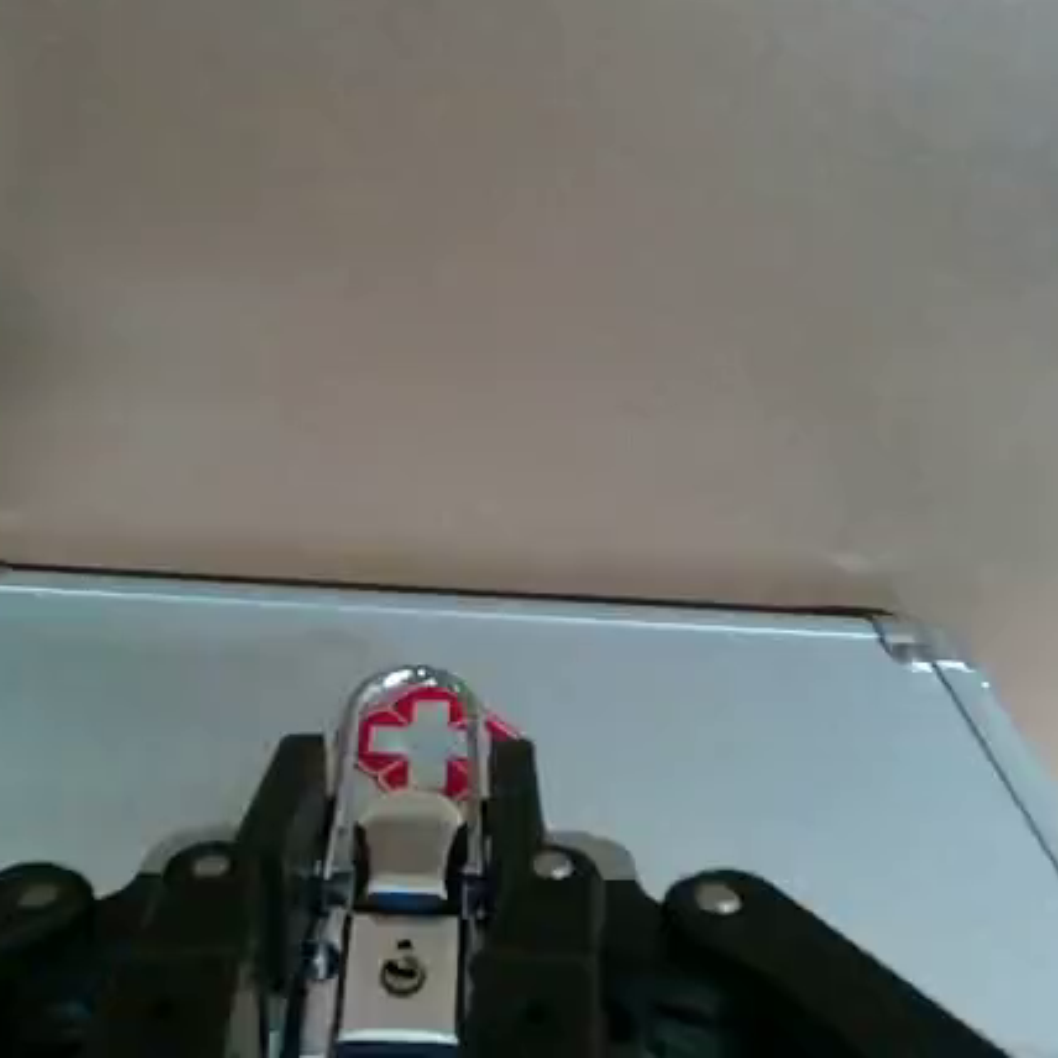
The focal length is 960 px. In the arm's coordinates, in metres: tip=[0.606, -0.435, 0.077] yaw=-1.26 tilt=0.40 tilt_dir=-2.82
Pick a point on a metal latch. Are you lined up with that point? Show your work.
Metal latch: at (401, 859)
Going straight down, the gripper lands at: (410, 789)
Gap right in the image ≈ -0.001 m
Gap up in the image ≈ -0.002 m
Image right, in the arm's axes = (cos(yaw), sin(yaw)) = (cos(-1.26), sin(-1.26)) = (0.306, -0.952)
Image up, in the arm's axes = (-sin(yaw), cos(yaw)) = (0.952, 0.306)
Move = gap right × image right + gap up × image up = -0.001 × (0.306, -0.952) + (-0.002) × (0.952, 0.306) = (-0.002, 0.000) m
Target = tip + move = (0.606, -0.435) + (-0.002, 0.000) = (0.604, -0.435) m
Length of the move = √((-0.002)² + 0.000²) = 0.002 m
Lined up (within 0.02 m)? 0.002 < 0.02, so yes
